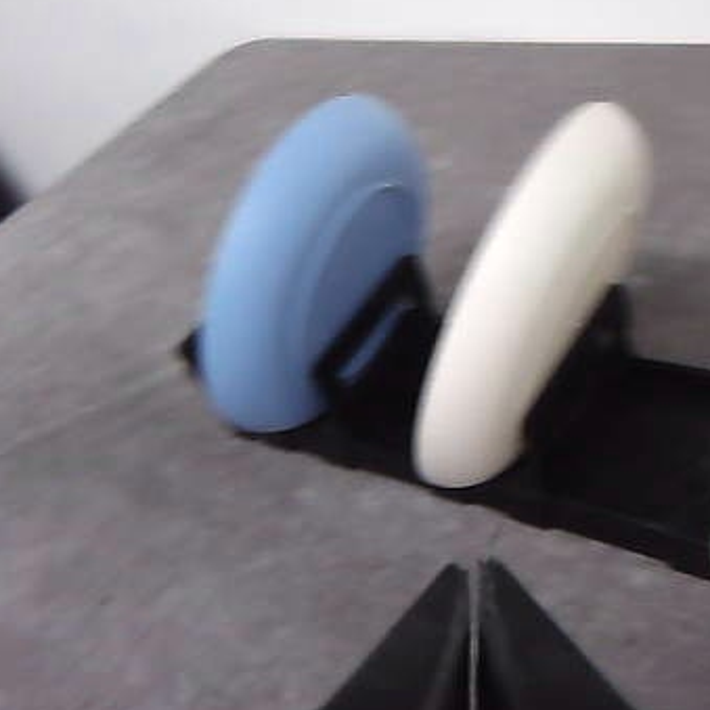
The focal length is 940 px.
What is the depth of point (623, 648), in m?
0.43
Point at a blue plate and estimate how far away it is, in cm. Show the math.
Position in the image: (329, 212)
Edge pixels: (215, 411), (394, 113)
Apparent size = √((394 - 215)² + (411 - 113)²) = 348 px
Real size ≈ 18.4 cm
Depth = focal length · real size / apparent size = 940 · 18.4 / 348 = 49.7 cm
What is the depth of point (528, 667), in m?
0.09
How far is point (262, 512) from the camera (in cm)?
54.9
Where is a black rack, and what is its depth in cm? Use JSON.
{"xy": [635, 438], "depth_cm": 50.3}
